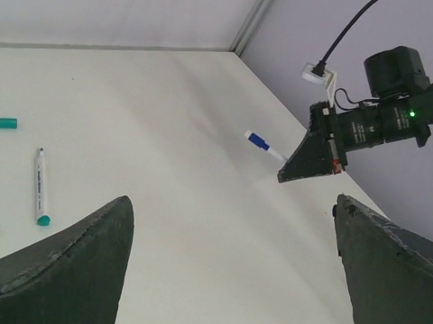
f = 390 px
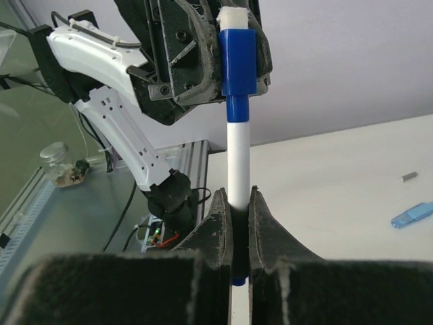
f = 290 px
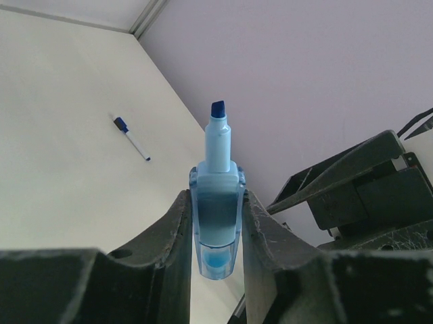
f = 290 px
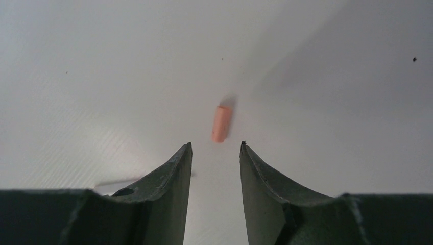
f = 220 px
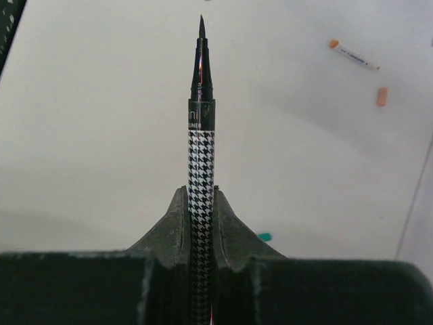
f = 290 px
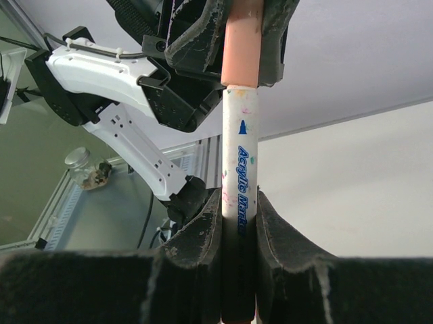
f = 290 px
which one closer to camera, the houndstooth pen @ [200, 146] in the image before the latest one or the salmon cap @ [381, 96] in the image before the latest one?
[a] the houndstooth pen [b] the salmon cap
a
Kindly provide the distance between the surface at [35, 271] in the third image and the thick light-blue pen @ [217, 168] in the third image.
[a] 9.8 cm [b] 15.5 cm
a
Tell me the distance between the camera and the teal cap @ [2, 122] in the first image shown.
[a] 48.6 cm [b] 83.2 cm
a
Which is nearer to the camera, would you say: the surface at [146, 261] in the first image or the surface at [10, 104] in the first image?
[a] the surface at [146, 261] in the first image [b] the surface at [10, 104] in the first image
a
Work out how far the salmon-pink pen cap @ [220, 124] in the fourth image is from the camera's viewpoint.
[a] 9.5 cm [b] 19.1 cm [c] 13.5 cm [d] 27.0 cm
b
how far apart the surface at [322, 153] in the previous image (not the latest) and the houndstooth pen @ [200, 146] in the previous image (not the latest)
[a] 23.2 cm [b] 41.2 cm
b
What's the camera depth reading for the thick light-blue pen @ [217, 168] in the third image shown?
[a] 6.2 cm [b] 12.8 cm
b
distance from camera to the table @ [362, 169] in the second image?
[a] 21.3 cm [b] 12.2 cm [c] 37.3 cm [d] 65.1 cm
d
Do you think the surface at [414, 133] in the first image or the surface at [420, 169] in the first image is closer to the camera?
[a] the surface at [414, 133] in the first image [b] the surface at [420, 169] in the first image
a
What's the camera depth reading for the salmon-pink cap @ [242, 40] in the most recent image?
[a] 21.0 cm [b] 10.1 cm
b
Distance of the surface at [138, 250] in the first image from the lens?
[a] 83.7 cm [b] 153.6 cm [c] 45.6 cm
c
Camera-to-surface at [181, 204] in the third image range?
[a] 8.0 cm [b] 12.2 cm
b
